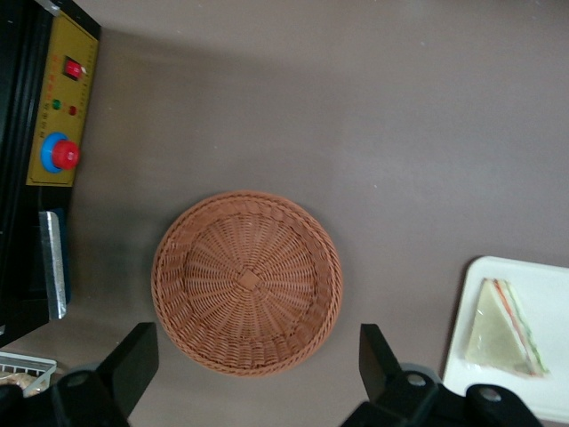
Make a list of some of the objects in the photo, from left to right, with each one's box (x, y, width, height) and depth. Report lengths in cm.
white plastic basket: [0, 351, 57, 46], 58.0 cm
round wicker basket: [152, 191, 190, 185], 56.5 cm
white square plate: [443, 256, 126, 167], 57.3 cm
wrapped sandwich: [465, 278, 84, 98], 57.9 cm

